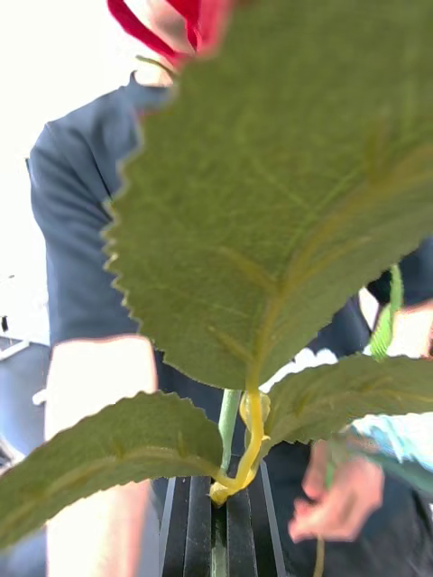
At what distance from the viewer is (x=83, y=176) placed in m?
0.396

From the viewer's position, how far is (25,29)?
184.4cm

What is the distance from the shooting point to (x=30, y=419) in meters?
2.335

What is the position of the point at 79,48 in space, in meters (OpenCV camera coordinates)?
(-0.688, -1.260, 1.826)

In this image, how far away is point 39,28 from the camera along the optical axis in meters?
1.830

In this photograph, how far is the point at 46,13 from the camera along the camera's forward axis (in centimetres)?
180.3

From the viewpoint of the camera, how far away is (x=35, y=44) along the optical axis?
6.097 feet

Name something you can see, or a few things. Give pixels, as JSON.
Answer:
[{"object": "leafy stem", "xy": [229, 417]}]

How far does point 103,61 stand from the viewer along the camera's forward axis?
182.4 cm

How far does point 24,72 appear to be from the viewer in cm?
191.4

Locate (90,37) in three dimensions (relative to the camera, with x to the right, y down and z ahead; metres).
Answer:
(-0.621, -1.295, 1.796)
